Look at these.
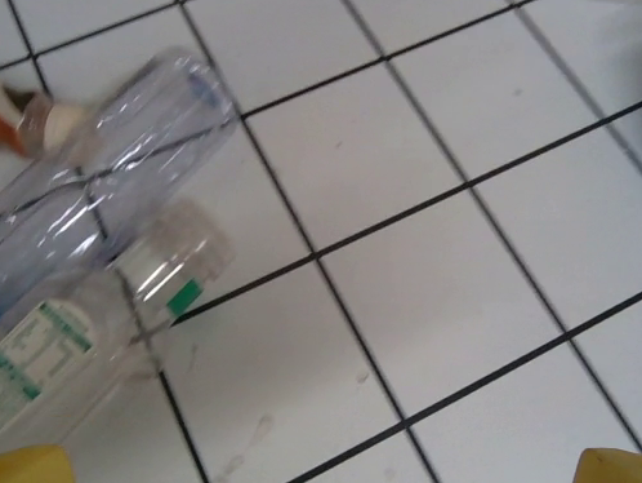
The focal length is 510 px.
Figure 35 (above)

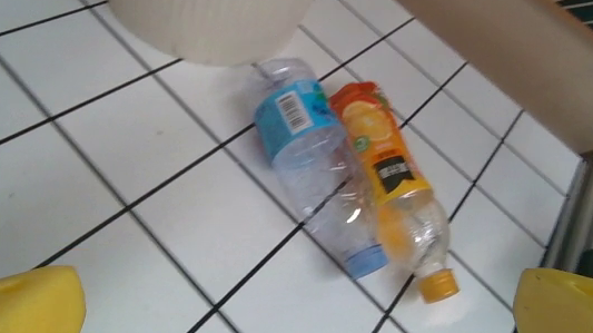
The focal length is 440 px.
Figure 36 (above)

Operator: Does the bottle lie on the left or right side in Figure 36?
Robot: Right
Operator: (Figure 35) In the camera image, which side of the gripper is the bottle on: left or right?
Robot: Left
